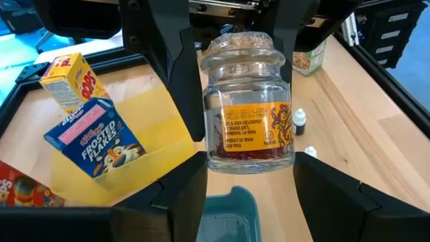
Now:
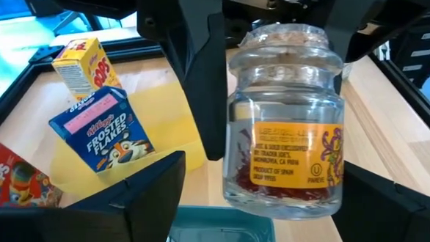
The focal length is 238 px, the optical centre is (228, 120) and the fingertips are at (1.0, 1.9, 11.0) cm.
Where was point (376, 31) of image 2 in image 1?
[323, 24]
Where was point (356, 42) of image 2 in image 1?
[308, 34]
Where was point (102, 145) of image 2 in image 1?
[96, 152]
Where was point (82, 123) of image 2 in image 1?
[75, 134]
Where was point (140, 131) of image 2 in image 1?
[130, 136]
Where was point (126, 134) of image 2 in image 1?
[117, 140]
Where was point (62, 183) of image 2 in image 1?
[63, 191]
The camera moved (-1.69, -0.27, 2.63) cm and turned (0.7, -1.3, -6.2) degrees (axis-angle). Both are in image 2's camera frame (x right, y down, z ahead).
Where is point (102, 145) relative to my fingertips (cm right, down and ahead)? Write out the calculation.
In image 1: (96, 152)
Lens distortion: small
With the camera's turn undone = (96, 152) rotated by (-0.7, 1.3, 6.2) degrees = (100, 141)
Disparity in y = 141 − 145 = -4 px, too small to triangulate
Estimated depth ≈ 26.5 cm
Right of the camera = (x − centre x) × depth / focal length = (102 − 228) × 26.5 / 238 = -14.0 cm
Down from the camera = (y − centre y) × depth / focal length = (145 − 120) × 26.5 / 238 = 2.8 cm
Offset = (right, down, depth) − fingertips = (-14.0, 2.8, 26.5) − (1.0, 1.9, 11.0) = (-15.0, 0.9, 15.5) cm
Between the fingers? no
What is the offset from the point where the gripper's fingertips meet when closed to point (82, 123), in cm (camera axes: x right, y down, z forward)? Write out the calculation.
In image 1: (75, 134)
Lens distortion: small
With the camera's turn undone = (75, 134) rotated by (-0.7, 1.3, 6.2) degrees = (82, 121)
Disparity in y = 121 − 123 = -2 px, too small to triangulate
Estimated depth ≈ 24.0 cm
Right of the camera = (x − centre x) × depth / focal length = (82 − 228) × 24.0 / 238 = -14.7 cm
Down from the camera = (y − centre y) × depth / focal length = (123 − 120) × 24.0 / 238 = 0.3 cm
Offset = (right, down, depth) − fingertips = (-14.7, 0.3, 24.0) − (1.0, 1.9, 11.0) = (-15.7, -1.6, 13.0) cm
Between the fingers? no
